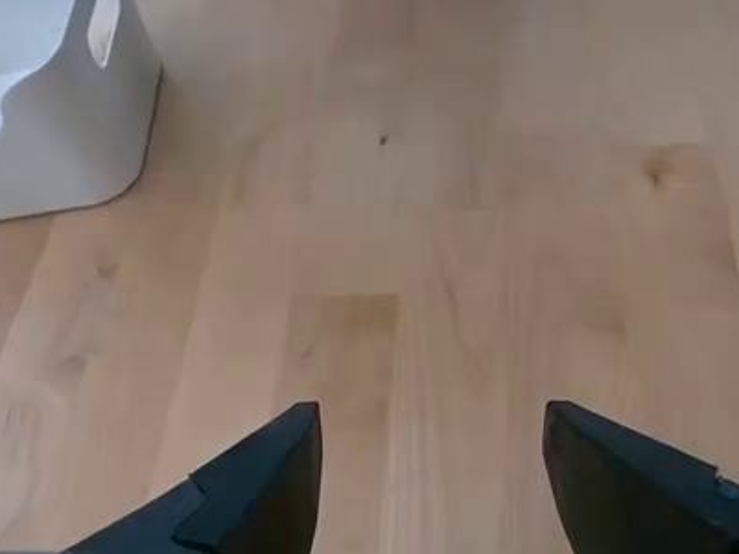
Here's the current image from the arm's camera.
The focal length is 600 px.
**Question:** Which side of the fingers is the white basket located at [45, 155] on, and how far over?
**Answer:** 170 millimeters to the left to line up with the white basket located at [45, 155].

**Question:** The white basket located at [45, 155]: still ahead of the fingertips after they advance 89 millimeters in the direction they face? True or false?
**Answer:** True

